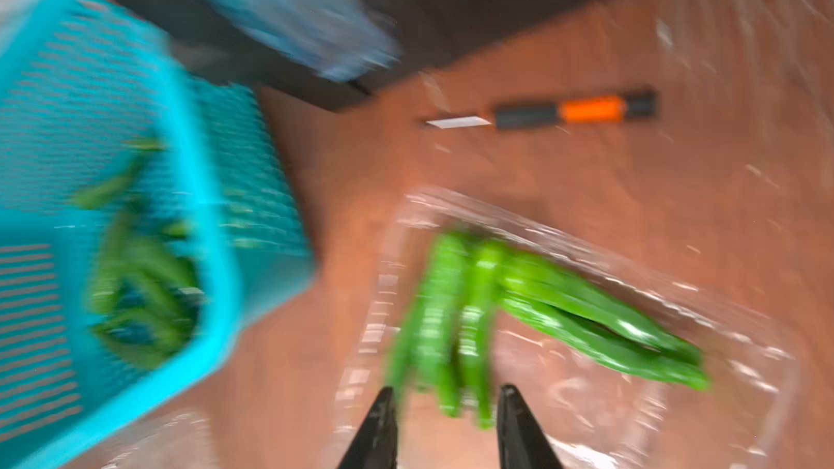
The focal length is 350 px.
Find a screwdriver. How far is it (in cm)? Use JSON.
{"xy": [610, 108], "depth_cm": 20.1}
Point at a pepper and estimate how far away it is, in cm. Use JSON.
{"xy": [610, 349], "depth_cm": 18.2}
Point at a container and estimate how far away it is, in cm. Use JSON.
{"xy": [662, 451], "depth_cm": 18.6}
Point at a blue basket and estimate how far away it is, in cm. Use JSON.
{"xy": [83, 87], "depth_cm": 26.8}
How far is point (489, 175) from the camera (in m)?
0.23
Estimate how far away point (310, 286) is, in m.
0.27
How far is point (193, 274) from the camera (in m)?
0.28
